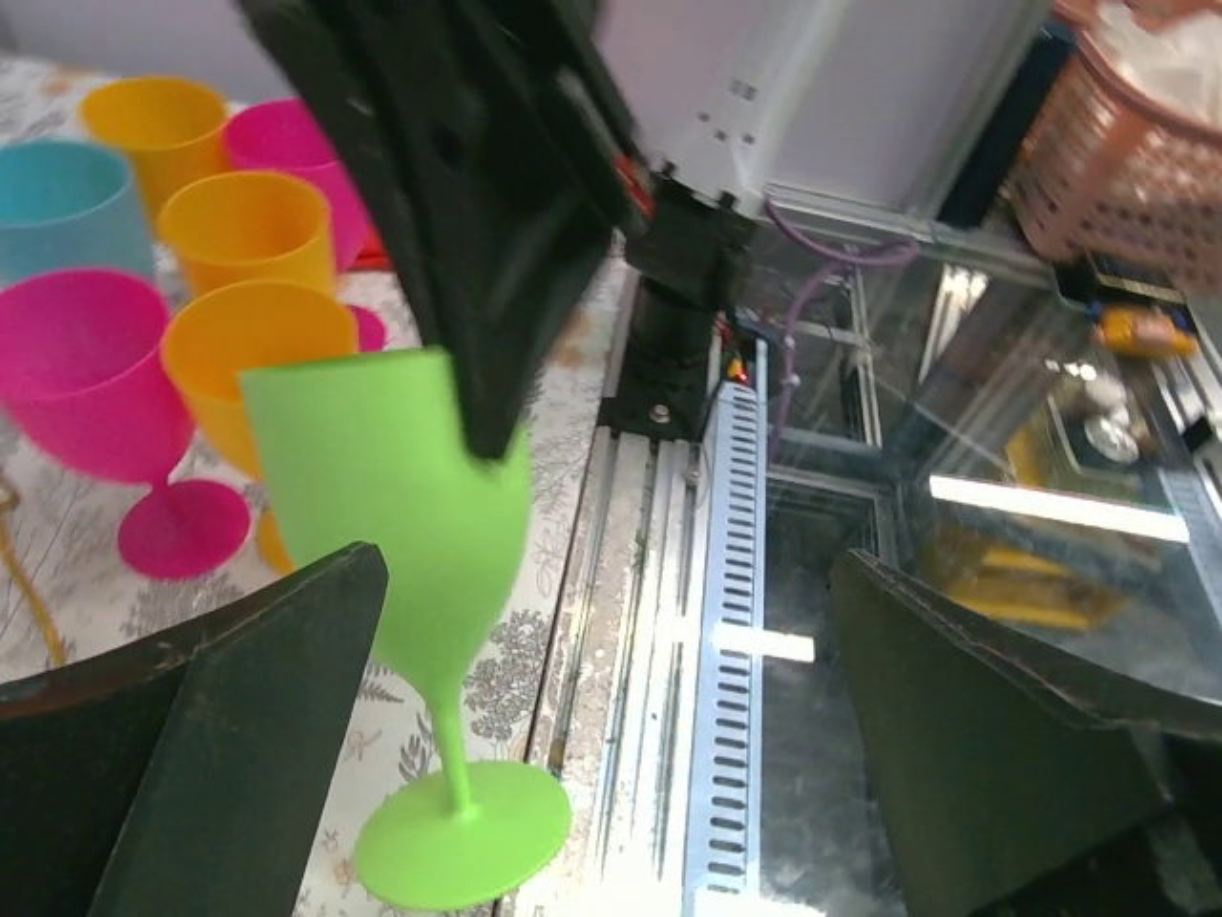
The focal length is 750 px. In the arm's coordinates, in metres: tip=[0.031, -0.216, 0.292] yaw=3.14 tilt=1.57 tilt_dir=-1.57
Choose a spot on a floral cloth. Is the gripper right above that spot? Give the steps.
Floral cloth: pixel (104, 606)
Where the gripper would land: (550, 792)
Offset right in the picture ≈ -0.254 m
Offset up in the picture ≈ 0.129 m
Picture right, in the arm's axes = (cos(yaw), sin(yaw)) = (cos(3.14), sin(3.14)) = (-1.000, 0.002)
Picture up, in the arm's axes = (-sin(yaw), cos(yaw)) = (-0.002, -1.000)
Move = offset right · picture right + offset up · picture up = -0.254 · (-1.000, 0.002) + 0.129 · (-0.002, -1.000) = (0.254, -0.130) m
New position = tip + move = (0.031, -0.216) + (0.254, -0.130) = (0.285, -0.346) m
Distance to move = √(0.254² + (-0.130)²) = 0.285 m
Lined up (within 0.02 m)? 0.285 ≥ 0.02, so no
